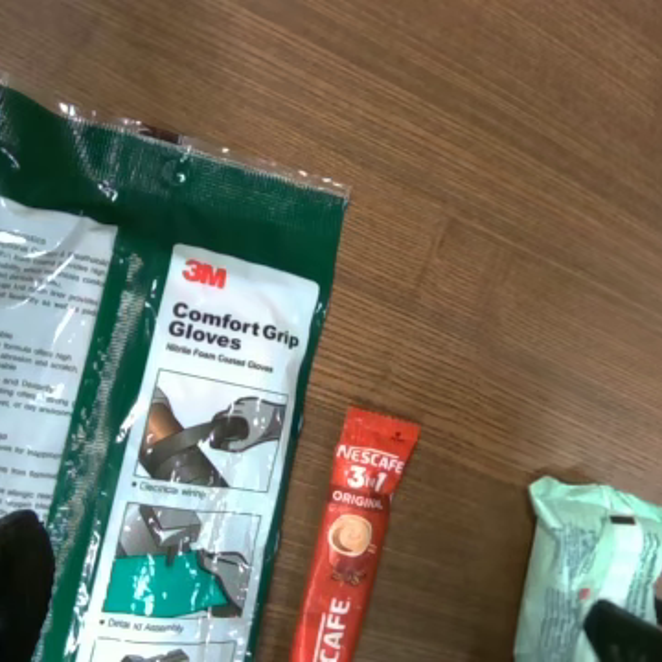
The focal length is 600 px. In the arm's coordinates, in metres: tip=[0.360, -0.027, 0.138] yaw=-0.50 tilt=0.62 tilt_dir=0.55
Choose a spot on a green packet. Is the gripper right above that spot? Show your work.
Green packet: at (127, 296)
Where the gripper would land: (238, 448)
Gap right in the image ~ -0.040 m
Gap up in the image ~ 0.054 m
Image right, in the arm's axes = (cos(yaw), sin(yaw)) = (cos(-0.50), sin(-0.50)) = (0.878, -0.479)
Image up, in the arm's axes = (-sin(yaw), cos(yaw)) = (0.479, 0.878)
Move = gap right * image right + gap up * image up = -0.040 * (0.878, -0.479) + 0.054 * (0.479, 0.878) = (-0.009, 0.067) m
Target = tip + move = (0.360, -0.027) + (-0.009, 0.067) = (0.351, 0.040) m
Distance to move = sqrt((-0.009)**2 + 0.067**2) = 0.068 m
Lined up (within 0.02 m)? 0.068 >= 0.02, so no
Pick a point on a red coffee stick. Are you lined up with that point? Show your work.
Red coffee stick: at (381, 438)
Where the gripper would land: (238, 448)
Gap right in the image ~ 0.059 m
Gap up in the image ~ 0.002 m
Image right, in the arm's axes = (cos(yaw), sin(yaw)) = (cos(-0.50), sin(-0.50)) = (0.878, -0.479)
Image up, in the arm's axes = (-sin(yaw), cos(yaw)) = (0.479, 0.878)
Move = gap right * image right + gap up * image up = 0.059 * (0.878, -0.479) + 0.002 * (0.479, 0.878) = (0.053, -0.027) m
Target = tip + move = (0.360, -0.027) + (0.053, -0.027) = (0.413, -0.054) m
Distance to move = sqrt(0.053**2 + (-0.027)**2) = 0.059 m
Lined up (within 0.02 m)? 0.059 >= 0.02, so no
